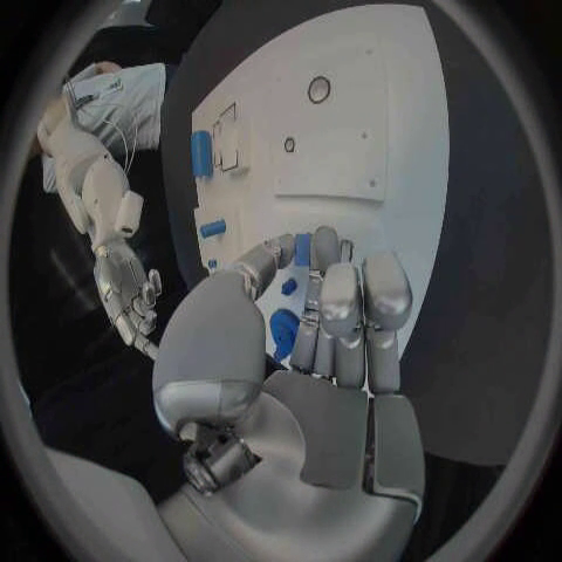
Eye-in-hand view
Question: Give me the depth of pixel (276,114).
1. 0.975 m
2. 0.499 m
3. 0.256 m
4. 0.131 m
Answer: 4

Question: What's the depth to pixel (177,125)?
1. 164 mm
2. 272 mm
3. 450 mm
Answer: 2

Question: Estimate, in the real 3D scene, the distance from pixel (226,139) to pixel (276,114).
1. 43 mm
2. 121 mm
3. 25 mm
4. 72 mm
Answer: 4

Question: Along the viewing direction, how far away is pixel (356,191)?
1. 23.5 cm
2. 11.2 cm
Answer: 2

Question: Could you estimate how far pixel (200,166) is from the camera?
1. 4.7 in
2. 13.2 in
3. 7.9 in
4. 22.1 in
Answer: 3

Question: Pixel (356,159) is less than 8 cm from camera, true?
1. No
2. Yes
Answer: 1

